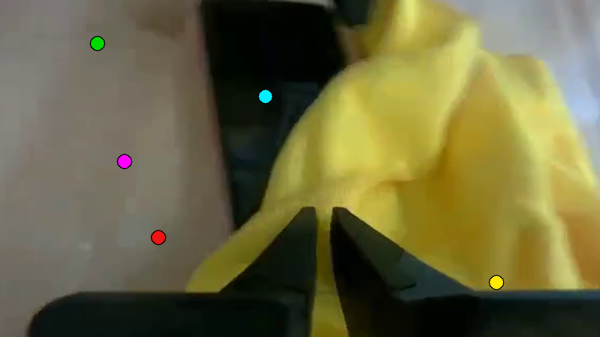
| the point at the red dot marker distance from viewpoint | 12.1 cm. |
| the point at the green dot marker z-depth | 13.5 cm. |
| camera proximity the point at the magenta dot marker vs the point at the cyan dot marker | The point at the magenta dot marker. |
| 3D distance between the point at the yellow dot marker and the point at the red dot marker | 13.0 cm. |
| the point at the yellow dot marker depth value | 13.2 cm. |
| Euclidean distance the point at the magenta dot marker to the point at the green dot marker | 5.2 cm. |
